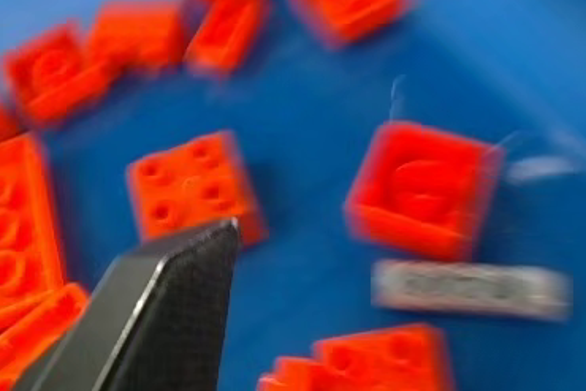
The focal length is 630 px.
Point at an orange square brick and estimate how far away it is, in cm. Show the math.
Pixel: (420, 187)
Edges: (360, 172), (487, 210)
Size in pixels = √((487 − 360)² + (210 − 172)²) = 133 px
True size ≈ 3.9 cm
Distance from the camera = focal length × true size / size in pixels = 630 × 3.9 / 133 = 18.5 cm
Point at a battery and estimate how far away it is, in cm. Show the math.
Pixel: (471, 287)
Edges: (470, 312), (474, 265)
Size in pixels = √((474 − 470)² + (312 − 265)²) = 47 px
True size ≈ 1.3 cm
Distance from the camera = focal length × true size / size in pixels = 630 × 1.3 / 47 = 17.4 cm
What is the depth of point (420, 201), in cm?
17.8
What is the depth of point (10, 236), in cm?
18.4
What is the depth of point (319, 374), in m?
0.150
